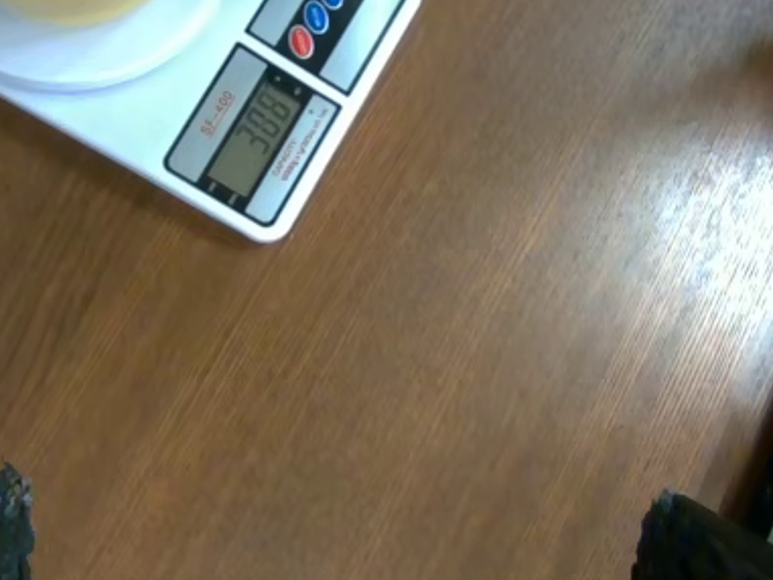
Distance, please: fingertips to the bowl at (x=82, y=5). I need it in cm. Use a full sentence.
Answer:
The bowl is located 23.1cm from the end effector's fingertips.
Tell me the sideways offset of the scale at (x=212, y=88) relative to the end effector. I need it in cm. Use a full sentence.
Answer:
Lining my fingers up with the scale takes a sideways move of 6.0cm left.
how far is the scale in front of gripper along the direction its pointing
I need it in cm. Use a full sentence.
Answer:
Projected onto the approach axis, the distance from the fingertips to the scale comes to 23.6cm.
